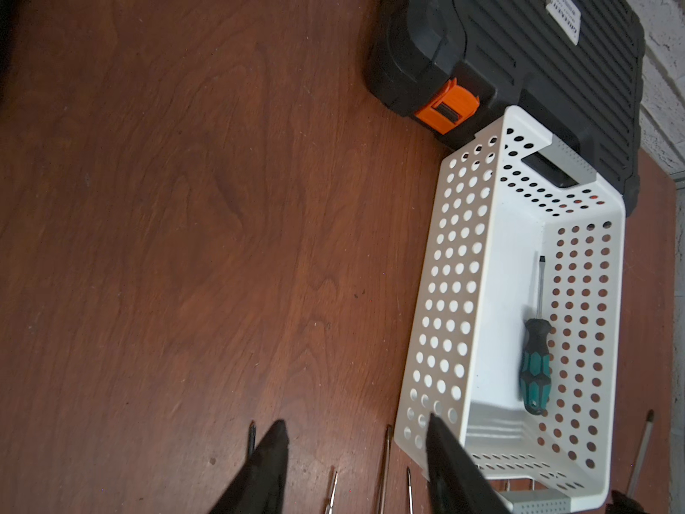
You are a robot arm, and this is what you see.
the white bin at (x=448, y=290) / the spot at (x=129, y=428) distance (metres): 0.240
distance camera to the spot at (x=601, y=257) (metres): 0.306
the spot at (x=515, y=231) ↔ the spot at (x=492, y=200) distance (metres): 0.160
depth reading for the spot at (x=534, y=369) (metres): 0.309
depth at the spot at (x=492, y=200) (metres): 0.216
the white bin at (x=448, y=290) distance from lens (metres): 0.238
viewer distance to the spot at (x=162, y=316) (metres): 0.199
